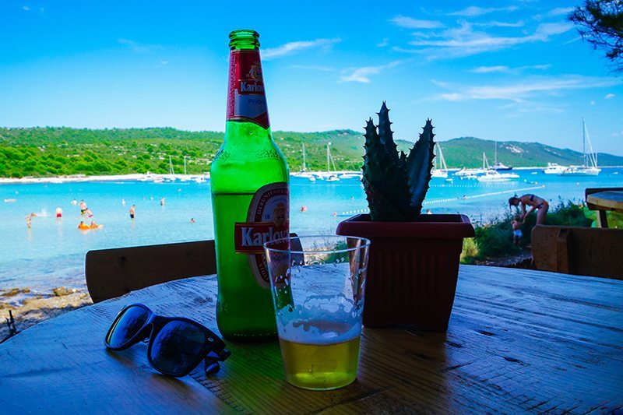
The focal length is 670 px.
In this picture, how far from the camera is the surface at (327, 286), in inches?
19.9 in

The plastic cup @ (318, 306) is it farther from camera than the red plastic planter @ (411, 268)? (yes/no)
No

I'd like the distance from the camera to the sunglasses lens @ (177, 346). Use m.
0.542 m

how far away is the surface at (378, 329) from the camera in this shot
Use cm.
62.8 cm

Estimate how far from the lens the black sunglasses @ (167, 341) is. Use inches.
21.4 in

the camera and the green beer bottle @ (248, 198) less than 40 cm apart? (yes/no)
No

